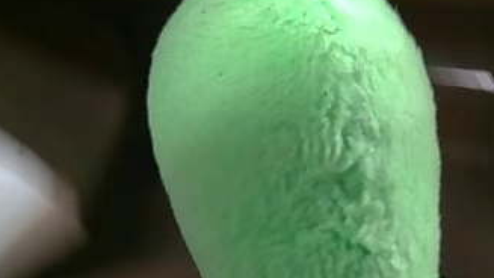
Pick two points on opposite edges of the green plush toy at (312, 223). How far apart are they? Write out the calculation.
Actual span ~ 2.8 cm
Opposite edges: (185, 239), (437, 208)
Span in pixels = sqrt((437 - 185)**2 + (239 - 208)**2) = 254 px
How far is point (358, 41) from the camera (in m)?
0.06
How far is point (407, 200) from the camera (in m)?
0.06
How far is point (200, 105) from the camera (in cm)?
6.4
